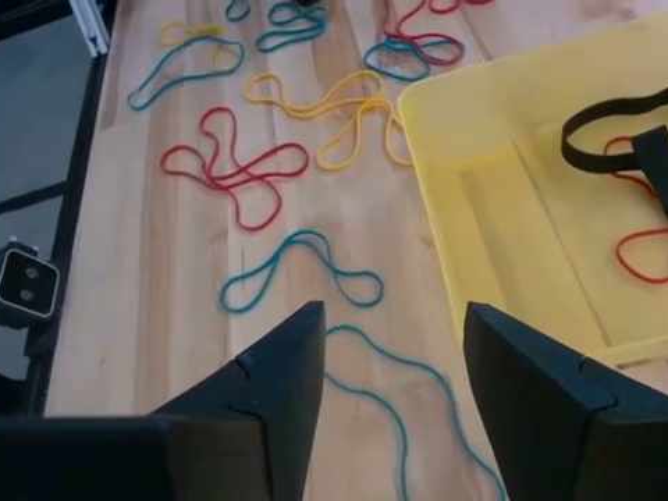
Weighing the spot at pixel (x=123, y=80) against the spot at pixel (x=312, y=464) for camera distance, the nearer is the spot at pixel (x=312, y=464).
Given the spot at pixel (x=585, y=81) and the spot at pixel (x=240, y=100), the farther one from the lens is the spot at pixel (x=240, y=100).
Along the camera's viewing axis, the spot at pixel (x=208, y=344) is 31.0 cm out.
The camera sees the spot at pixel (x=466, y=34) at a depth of 38.1 cm.
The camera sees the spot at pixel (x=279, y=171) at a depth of 36.6 cm.
